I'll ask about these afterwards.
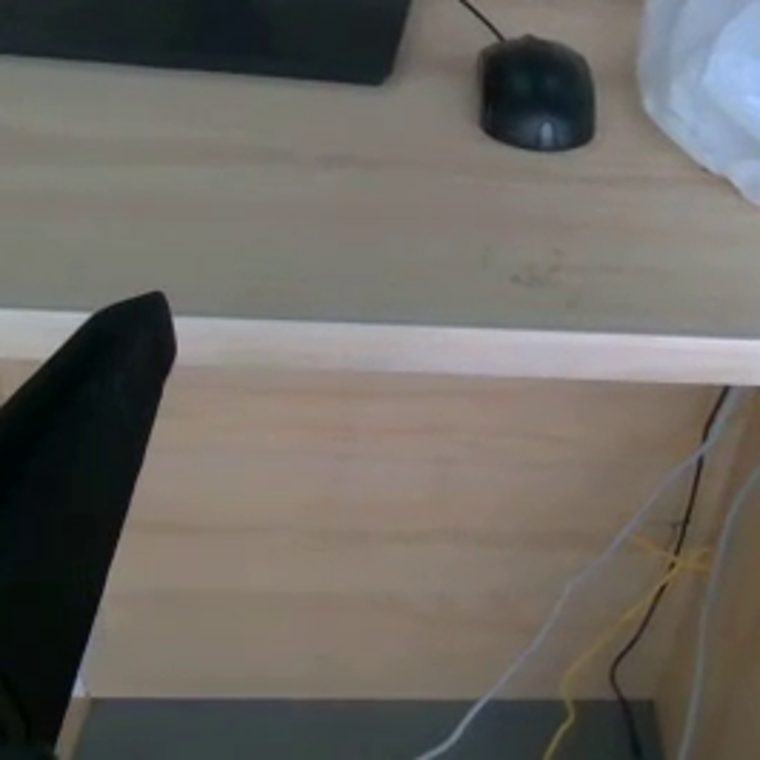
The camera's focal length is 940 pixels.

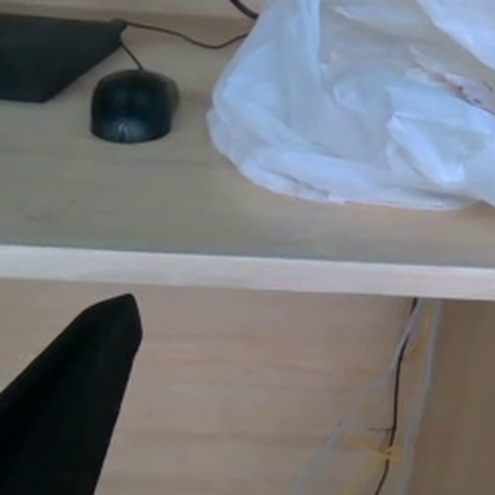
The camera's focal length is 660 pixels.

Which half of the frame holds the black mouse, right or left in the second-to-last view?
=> Right.
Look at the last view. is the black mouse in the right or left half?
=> Left.
